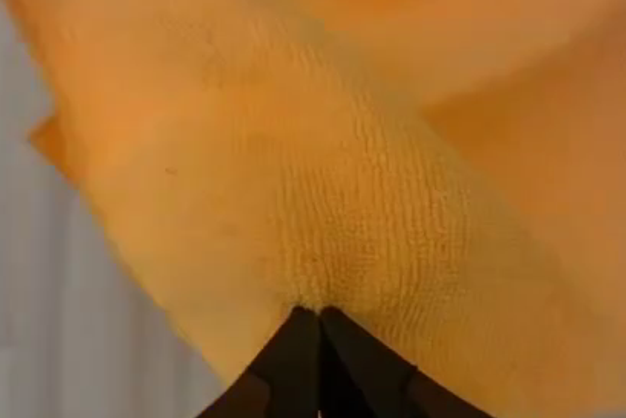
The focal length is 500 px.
**Question:** The fabric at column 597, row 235 sideways from the fingers: how far? Measure in inches.
**Answer:** 4.5 to the right

**Question:** how far do the fingers have to go forward to get to the fabric
Measure in inches. Digits only.
**Answer:** 3.5

